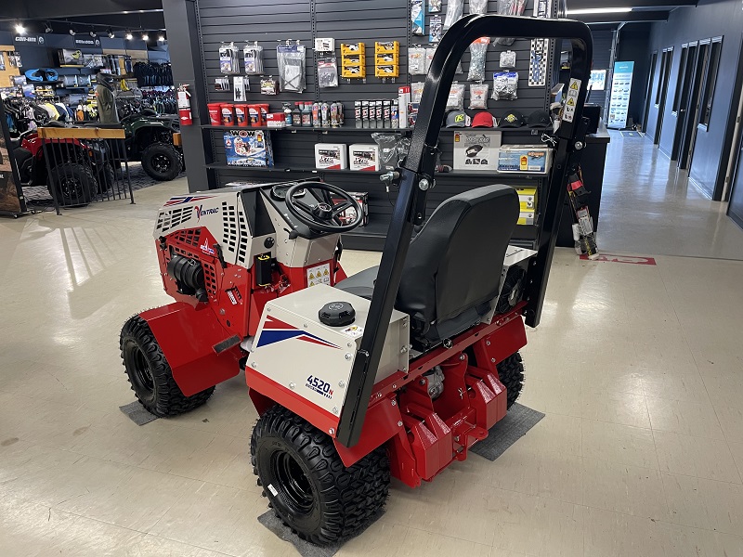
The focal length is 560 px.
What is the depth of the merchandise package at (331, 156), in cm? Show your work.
Edges: (314, 156), (347, 156)
Actual size ≈ 32.8 cm
Size in pixels = 347 - 314 = 33 px
Depth = focal length × actual size / size in pixels = 560 × 32.8 / 33 = 556.6 cm
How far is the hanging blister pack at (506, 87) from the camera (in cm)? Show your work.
Edges: (505, 70), (505, 100)
Actual size ≈ 26.4 cm
Size in pixels = 100 - 70 = 30 px
Depth = focal length × actual size / size in pixels = 560 × 26.4 / 30 = 492.8 cm
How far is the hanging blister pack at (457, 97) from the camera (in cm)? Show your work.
Edges: (457, 82), (454, 109)
Actual size ≈ 25.4 cm
Size in pixels = √((457 - 454)² + (109 - 82)²) = 27 px
Depth = focal length × actual size / size in pixels = 560 × 25.4 / 27 = 526.8 cm
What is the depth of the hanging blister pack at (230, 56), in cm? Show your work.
Edges: (229, 43), (230, 74)
Actual size ≈ 32.6 cm
Size in pixels = √((230 - 229)² + (74 - 43)²) = 31 px
Depth = focal length × actual size / size in pixels = 560 × 32.6 / 31 = 588.9 cm
